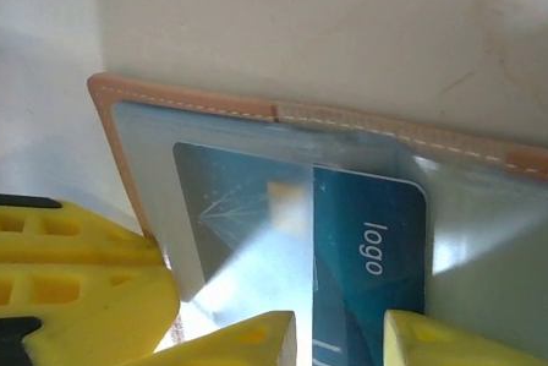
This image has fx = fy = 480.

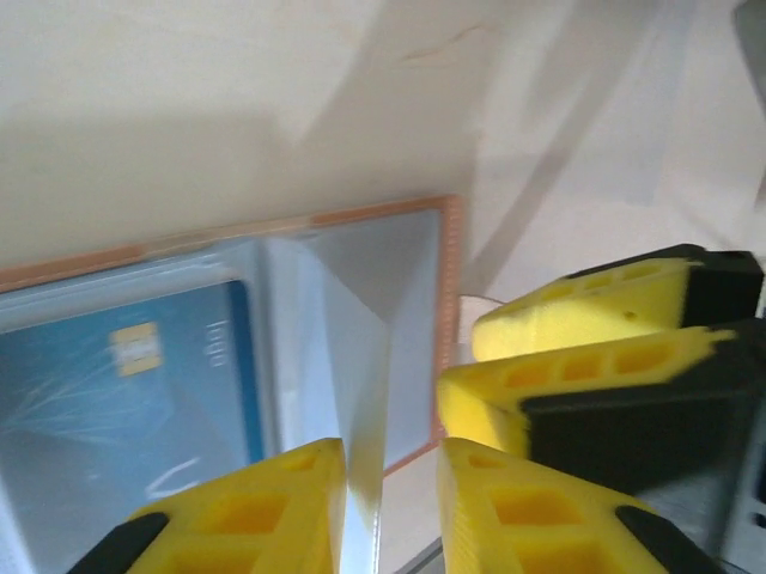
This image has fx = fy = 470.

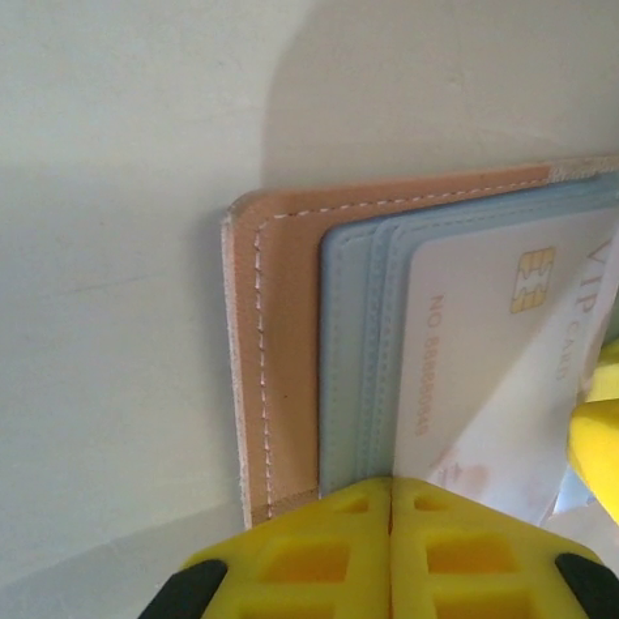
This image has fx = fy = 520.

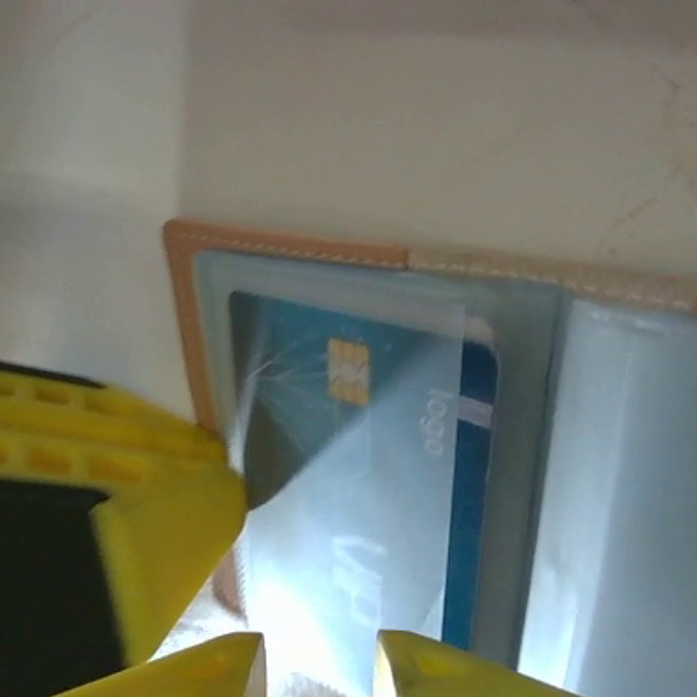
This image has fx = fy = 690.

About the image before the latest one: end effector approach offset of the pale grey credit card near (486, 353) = 8 mm.
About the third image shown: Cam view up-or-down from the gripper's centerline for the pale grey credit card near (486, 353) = Up.
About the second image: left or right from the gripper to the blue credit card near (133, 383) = Left.
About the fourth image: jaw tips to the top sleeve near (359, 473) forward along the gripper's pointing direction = 39 mm.
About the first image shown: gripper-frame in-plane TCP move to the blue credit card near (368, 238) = Right: 5 mm / up: 20 mm.
